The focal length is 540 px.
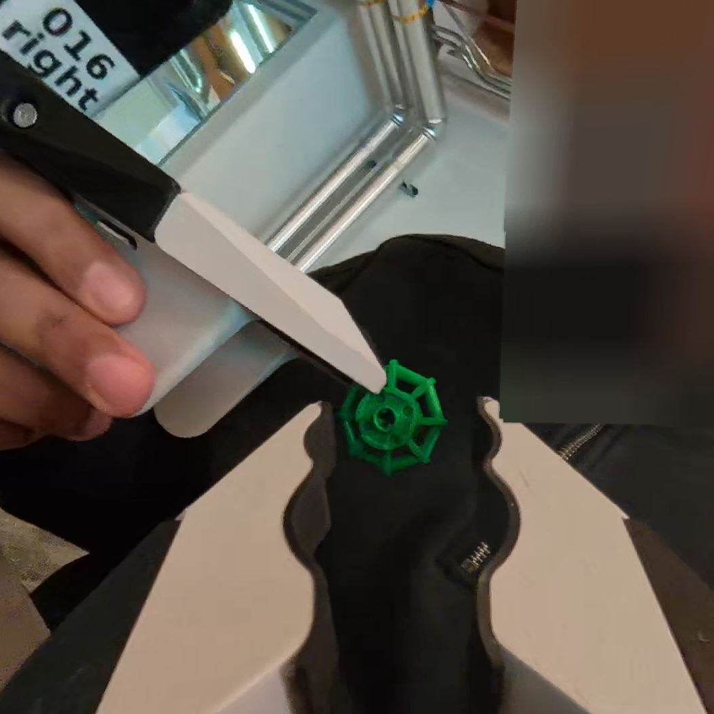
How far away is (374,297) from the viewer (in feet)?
1.125

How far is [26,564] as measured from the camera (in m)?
0.252

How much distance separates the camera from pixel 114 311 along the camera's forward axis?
14.9cm

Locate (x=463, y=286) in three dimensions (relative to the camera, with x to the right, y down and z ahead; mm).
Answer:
(64, -38, 329)

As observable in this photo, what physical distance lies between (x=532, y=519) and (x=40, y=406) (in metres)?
0.150

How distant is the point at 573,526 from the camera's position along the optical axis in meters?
0.086

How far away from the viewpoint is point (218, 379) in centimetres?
17.7

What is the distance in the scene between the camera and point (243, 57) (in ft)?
13.808

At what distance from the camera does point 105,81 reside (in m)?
0.223

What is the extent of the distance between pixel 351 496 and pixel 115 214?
0.503 feet

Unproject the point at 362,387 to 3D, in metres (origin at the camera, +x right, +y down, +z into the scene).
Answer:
(0.002, 0.009, 0.148)

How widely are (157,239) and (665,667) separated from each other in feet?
0.444

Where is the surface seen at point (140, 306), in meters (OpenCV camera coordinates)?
(-0.055, -0.011, 0.152)

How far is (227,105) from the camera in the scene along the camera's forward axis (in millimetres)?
3182

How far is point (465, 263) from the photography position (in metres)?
0.342
